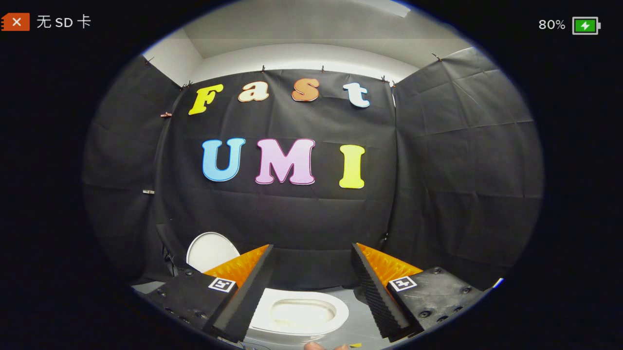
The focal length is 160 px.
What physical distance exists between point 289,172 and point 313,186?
0.18 meters

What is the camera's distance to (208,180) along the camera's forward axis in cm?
92.4

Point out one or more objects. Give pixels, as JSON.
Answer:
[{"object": "white toilet", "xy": [298, 315]}, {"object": "white oval lid", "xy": [210, 250]}]

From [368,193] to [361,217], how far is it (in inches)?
7.60

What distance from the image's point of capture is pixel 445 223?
0.55 metres

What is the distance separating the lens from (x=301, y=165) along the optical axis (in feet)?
3.23

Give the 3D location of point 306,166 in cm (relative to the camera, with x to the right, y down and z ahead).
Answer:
(-5.7, -7.8, 98.4)

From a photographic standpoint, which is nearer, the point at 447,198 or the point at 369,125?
the point at 447,198

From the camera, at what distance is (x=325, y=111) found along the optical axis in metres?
1.01

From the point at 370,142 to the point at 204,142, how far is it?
1212 mm

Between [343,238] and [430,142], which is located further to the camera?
[343,238]

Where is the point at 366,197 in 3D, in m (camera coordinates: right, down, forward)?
(0.331, 0.146, 0.991)

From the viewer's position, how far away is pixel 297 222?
96.5 centimetres

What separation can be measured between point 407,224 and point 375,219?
234mm

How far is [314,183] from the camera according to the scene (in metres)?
0.98

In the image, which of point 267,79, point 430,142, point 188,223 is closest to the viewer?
point 430,142

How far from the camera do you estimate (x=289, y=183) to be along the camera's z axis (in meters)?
0.97

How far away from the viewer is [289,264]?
0.95m
